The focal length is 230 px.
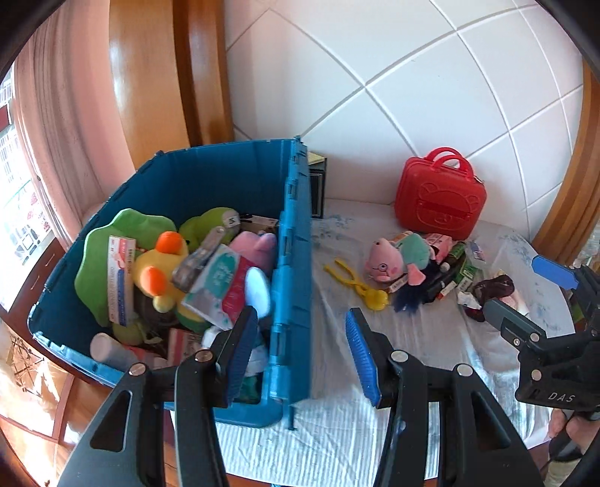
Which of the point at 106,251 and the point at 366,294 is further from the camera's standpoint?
the point at 366,294

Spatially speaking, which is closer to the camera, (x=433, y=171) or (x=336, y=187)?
(x=433, y=171)

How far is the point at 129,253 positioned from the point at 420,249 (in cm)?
58.4

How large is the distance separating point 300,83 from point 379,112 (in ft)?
0.825

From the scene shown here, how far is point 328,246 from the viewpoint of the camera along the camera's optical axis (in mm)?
646

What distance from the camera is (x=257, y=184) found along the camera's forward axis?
57.1 cm

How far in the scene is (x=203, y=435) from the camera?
40 millimetres

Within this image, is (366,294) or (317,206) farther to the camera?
(317,206)

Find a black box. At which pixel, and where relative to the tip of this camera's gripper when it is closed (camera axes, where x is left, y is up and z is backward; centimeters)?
(317, 187), offset (-5.2, 21.8, -51.3)

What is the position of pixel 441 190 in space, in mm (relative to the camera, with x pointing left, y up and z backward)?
(-390, 166, -530)

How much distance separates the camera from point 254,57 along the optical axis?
19.88 inches

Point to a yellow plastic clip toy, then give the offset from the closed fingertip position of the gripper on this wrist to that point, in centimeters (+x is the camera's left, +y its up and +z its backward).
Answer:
(358,285), offset (-14.2, -4.7, -40.8)

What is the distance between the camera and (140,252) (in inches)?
11.59

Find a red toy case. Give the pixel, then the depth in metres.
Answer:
(441, 195), 0.538 metres

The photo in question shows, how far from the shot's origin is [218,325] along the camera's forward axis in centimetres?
24.7

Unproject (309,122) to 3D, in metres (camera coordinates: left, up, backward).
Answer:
(-0.033, 0.403, -0.642)

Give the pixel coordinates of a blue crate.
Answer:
[293, 239]

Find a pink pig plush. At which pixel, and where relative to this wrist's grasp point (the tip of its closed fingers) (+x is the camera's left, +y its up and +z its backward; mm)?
[397, 258], offset (-216, 19, -347)

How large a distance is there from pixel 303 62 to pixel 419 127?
15.72 inches

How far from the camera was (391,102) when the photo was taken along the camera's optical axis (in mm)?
537

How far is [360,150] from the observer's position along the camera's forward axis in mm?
672

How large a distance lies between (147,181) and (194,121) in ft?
0.890

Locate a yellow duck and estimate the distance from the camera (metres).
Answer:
(161, 266), 0.261 metres
